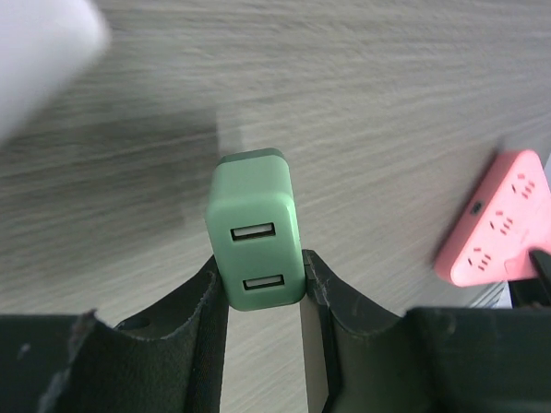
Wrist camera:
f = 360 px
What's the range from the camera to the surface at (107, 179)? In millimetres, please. Depth: 130 mm.
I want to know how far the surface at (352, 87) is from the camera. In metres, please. About 0.194 m.
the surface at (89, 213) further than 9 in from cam no
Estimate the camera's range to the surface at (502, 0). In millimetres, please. Maybe 261 mm.
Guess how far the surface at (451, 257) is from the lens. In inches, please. Roughly 14.2 in from the viewpoint.
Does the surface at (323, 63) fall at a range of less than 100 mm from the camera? no
